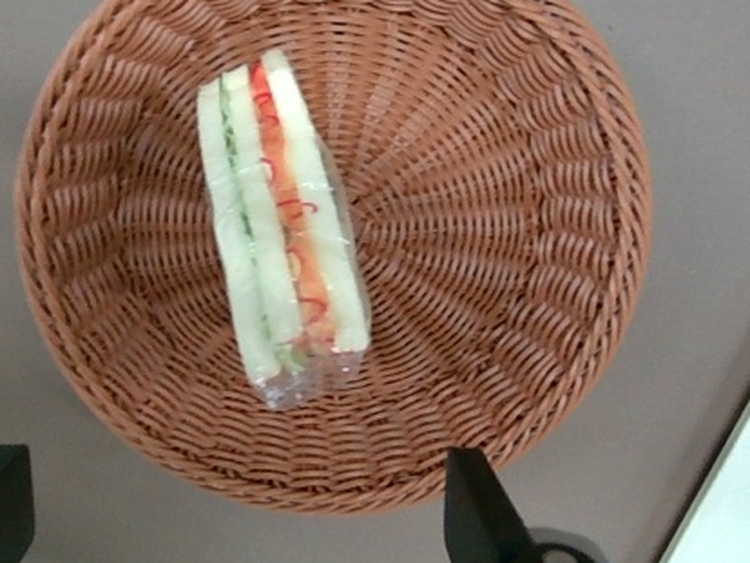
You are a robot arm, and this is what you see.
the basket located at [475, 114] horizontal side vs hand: Right.
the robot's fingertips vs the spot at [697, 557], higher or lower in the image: Higher.
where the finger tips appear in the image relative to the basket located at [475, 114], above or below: Below.
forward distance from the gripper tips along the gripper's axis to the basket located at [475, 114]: 199 millimeters.
